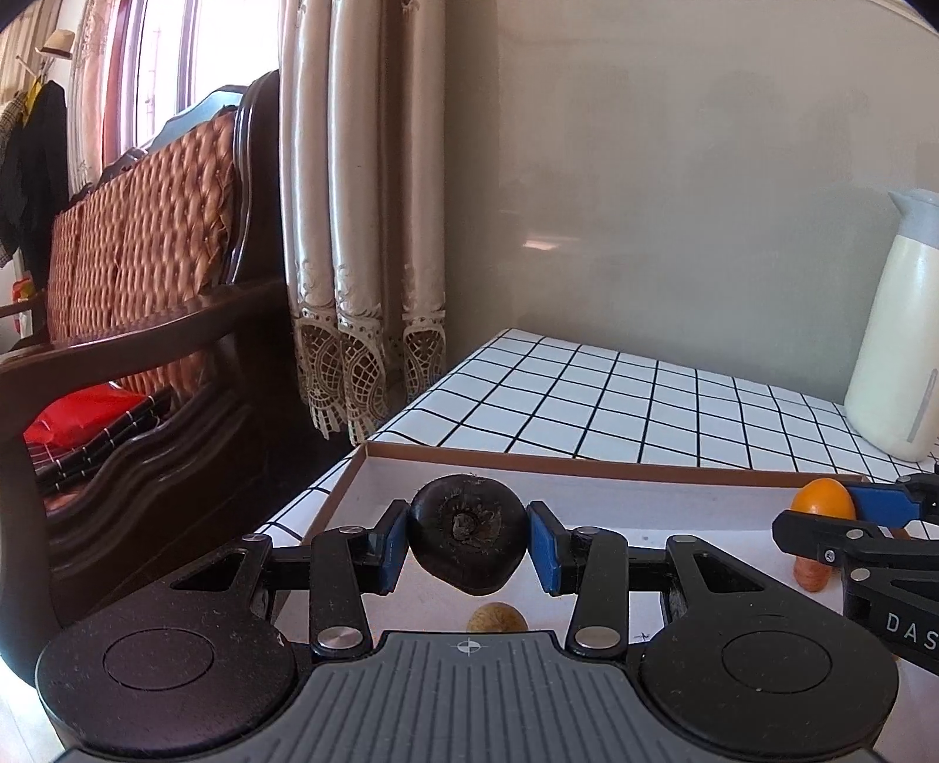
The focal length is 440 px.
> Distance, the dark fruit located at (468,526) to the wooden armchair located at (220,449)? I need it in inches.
20.9 inches
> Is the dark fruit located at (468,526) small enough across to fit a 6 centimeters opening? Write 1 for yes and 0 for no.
1
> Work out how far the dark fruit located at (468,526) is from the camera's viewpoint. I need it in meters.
0.134 meters
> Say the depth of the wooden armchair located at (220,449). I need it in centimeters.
53.7 centimeters
